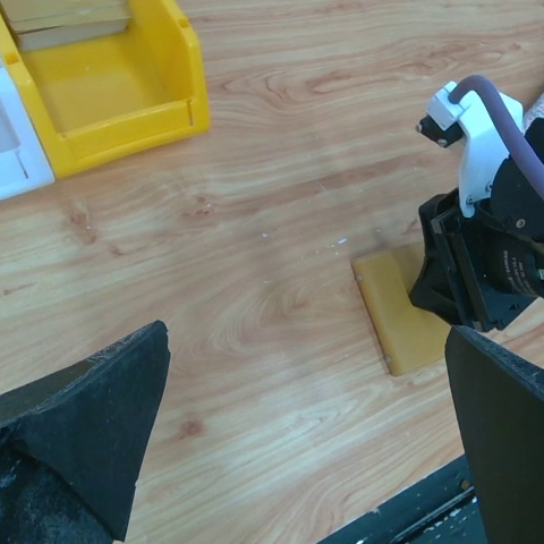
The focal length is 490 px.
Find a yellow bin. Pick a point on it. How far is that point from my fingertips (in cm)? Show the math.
Where the fingertips would meet: pixel (306, 334), depth ~ 14.9 cm
Yellow bin: pixel (113, 87), depth ~ 39.3 cm
Ahead = object depth - fingertip depth = 39.3 - 14.9 = 24.4 cm
Right of the fingertips ~ -15.8 cm
Down from the fingertips ~ -17.0 cm
Distance = sqrt(ahead**2 + right**2 + down**2) = sqrt(24.4**2 + (-15.8)**2 + (-17.0)**2) = 33.7 cm
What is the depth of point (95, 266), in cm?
35.7
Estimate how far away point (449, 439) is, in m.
0.42
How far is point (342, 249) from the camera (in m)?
0.43
